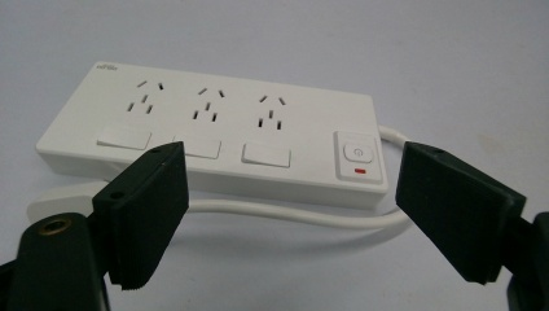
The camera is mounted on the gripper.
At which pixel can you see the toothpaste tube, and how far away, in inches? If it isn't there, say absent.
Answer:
absent
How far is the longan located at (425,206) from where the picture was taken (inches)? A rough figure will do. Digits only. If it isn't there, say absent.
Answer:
absent
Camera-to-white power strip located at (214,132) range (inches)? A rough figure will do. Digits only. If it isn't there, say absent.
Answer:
7
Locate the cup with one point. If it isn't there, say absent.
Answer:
absent
